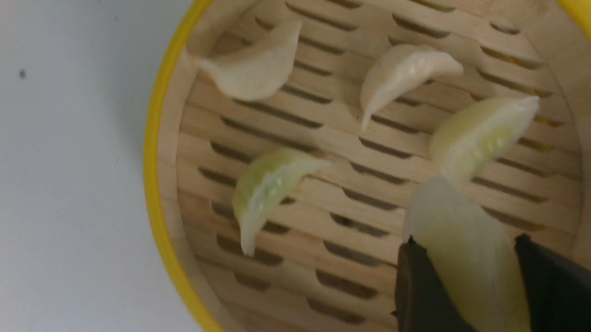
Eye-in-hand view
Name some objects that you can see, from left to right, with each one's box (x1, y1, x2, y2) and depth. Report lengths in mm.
1. yellow bamboo steamer basket: [145, 0, 591, 332], 219 mm
2. white dumpling: [201, 21, 302, 101], 231 mm
3. white dumpling: [361, 44, 463, 130], 234 mm

